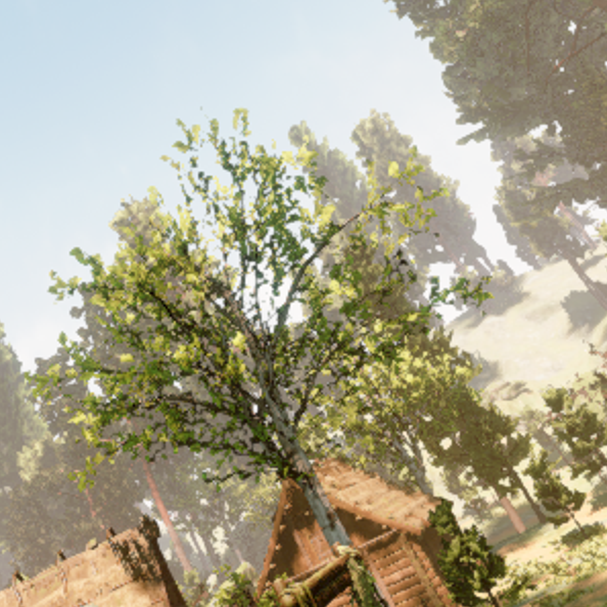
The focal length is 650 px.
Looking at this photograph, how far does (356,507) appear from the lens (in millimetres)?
32408

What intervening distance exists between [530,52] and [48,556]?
80.0m

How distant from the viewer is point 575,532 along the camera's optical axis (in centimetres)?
3643

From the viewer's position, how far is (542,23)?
7698cm

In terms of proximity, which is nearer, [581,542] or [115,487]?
[581,542]

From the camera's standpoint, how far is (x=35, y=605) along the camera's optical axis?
2212 cm

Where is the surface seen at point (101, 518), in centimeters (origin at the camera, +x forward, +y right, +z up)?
(7778, -2493, -2548)

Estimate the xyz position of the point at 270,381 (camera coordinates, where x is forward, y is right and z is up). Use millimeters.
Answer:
(20332, -1237, -2265)

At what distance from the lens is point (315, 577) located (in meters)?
10.5

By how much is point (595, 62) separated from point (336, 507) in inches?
2692

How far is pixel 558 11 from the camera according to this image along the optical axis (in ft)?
244

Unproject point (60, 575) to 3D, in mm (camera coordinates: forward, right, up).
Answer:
(23069, -8873, -9637)

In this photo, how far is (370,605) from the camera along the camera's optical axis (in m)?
12.0

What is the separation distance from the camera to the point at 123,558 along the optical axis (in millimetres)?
23230

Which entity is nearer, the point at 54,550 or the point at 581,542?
the point at 581,542

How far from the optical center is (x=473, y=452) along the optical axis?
44.9 metres

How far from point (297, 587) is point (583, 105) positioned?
7204 centimetres

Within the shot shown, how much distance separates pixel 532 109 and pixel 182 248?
6487cm

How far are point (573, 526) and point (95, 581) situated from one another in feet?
85.0

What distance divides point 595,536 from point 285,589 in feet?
87.5
